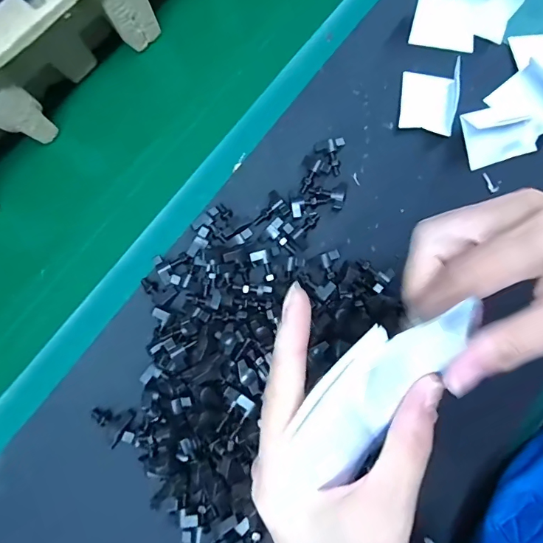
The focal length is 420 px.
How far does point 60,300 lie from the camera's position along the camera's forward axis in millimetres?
435

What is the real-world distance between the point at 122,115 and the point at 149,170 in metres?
0.063

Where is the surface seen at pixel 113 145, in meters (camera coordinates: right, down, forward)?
(-0.166, -0.135, 0.447)

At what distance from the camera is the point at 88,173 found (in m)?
0.445

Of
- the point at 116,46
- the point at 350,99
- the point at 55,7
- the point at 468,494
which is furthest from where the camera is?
the point at 116,46

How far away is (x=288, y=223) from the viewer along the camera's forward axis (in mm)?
350

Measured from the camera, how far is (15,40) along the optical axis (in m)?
0.296

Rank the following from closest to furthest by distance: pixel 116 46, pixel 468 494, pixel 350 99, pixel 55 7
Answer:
pixel 55 7, pixel 468 494, pixel 350 99, pixel 116 46

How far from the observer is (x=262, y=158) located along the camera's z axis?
0.372 metres

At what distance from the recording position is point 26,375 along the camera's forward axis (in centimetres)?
36.3

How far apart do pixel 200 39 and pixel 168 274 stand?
0.264m

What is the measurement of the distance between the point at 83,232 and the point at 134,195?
6.3 cm

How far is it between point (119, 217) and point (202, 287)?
166 millimetres

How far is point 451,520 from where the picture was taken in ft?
1.067

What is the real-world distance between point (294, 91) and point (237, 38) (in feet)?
0.441

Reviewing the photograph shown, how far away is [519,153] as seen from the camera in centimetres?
33.4

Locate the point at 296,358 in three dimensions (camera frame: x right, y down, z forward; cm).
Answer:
(1.1, 3.4, 17.6)

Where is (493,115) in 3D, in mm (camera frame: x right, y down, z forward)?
(197, -139, 345)

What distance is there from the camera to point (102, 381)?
362mm

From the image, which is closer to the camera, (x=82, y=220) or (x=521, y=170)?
(x=521, y=170)

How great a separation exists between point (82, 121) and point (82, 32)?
0.085m

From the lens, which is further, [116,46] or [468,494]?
[116,46]

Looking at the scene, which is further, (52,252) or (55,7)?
(52,252)
